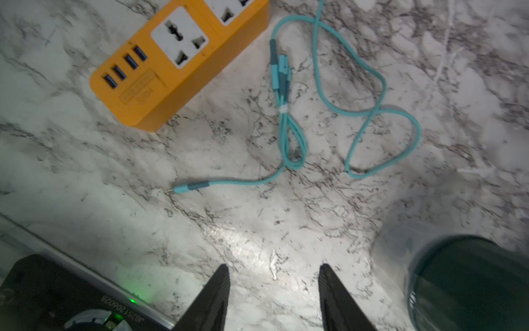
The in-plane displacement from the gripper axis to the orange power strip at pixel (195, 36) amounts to 5.9 centimeters left and 11.0 centimeters up.
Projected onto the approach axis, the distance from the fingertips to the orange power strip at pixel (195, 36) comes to 11.4 centimeters.
